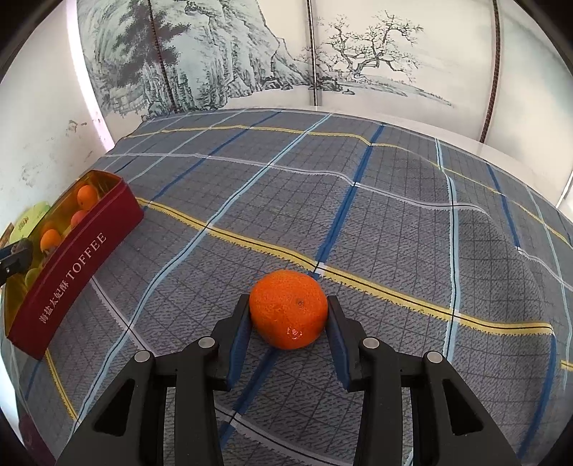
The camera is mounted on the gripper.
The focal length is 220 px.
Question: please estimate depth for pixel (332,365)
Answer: 0.107 m.

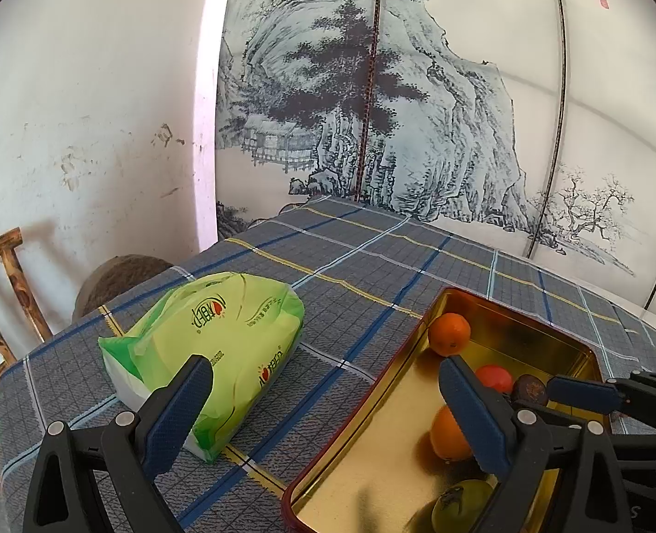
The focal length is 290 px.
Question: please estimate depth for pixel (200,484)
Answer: 0.115 m.

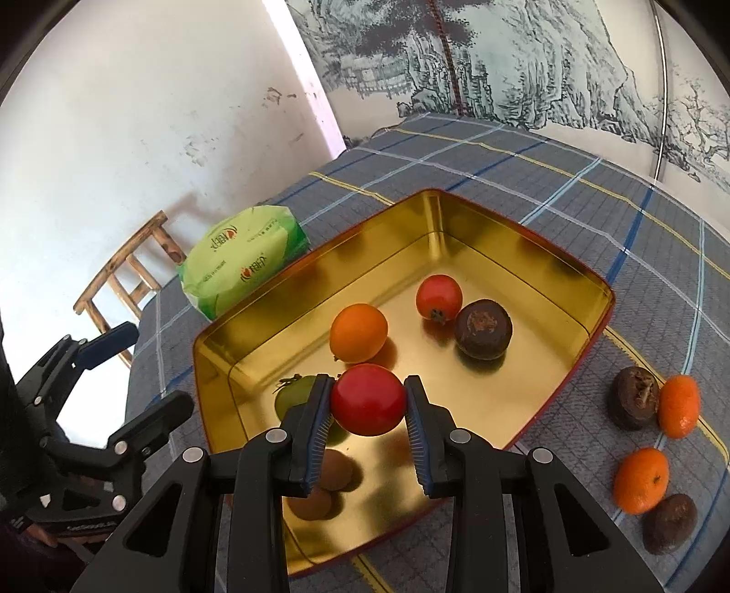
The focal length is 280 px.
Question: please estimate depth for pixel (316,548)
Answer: 0.120 m.

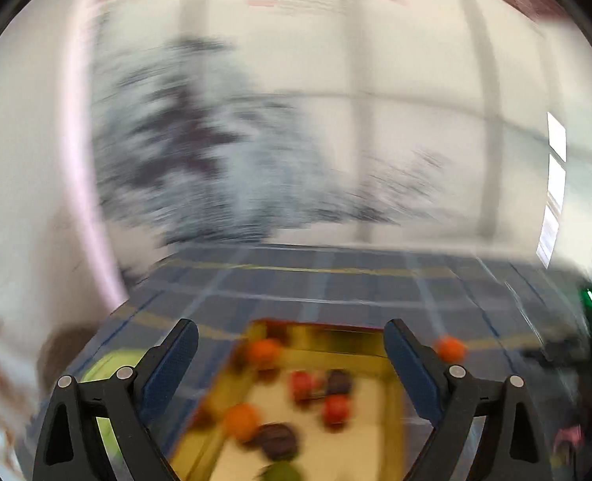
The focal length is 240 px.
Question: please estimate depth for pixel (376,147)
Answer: 0.679 m.

